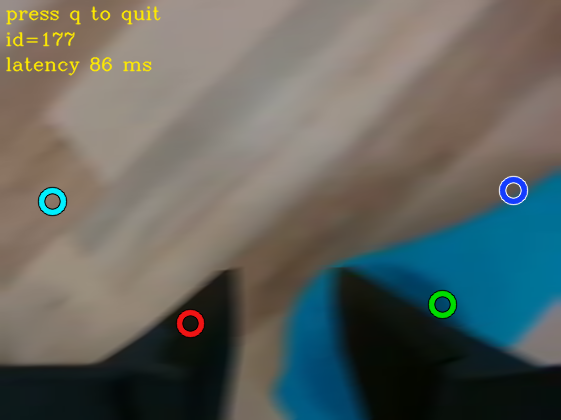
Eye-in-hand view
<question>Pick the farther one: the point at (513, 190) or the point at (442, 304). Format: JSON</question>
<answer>{"value": "point at (513, 190)"}</answer>
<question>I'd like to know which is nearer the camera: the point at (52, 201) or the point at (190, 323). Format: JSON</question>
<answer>{"value": "point at (190, 323)"}</answer>
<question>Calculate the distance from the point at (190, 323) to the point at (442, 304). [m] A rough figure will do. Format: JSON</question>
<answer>{"value_m": 0.08}</answer>
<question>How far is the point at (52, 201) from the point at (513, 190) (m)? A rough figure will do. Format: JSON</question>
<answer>{"value_m": 0.18}</answer>
